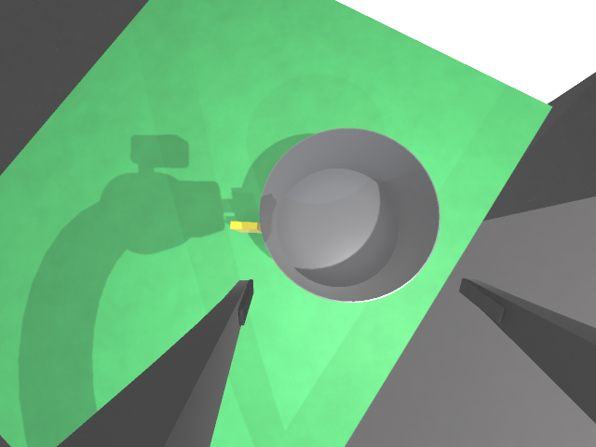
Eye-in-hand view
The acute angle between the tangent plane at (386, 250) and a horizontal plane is 0 degrees.
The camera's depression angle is 80 degrees.
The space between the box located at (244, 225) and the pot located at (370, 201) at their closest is 2.5 cm.
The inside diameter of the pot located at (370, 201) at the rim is 24.2 cm.
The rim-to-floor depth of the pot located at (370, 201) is 14.8 cm.
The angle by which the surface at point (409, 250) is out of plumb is 0 degrees.
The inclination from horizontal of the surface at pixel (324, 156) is 90 degrees.
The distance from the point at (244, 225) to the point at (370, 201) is 25.4 cm.
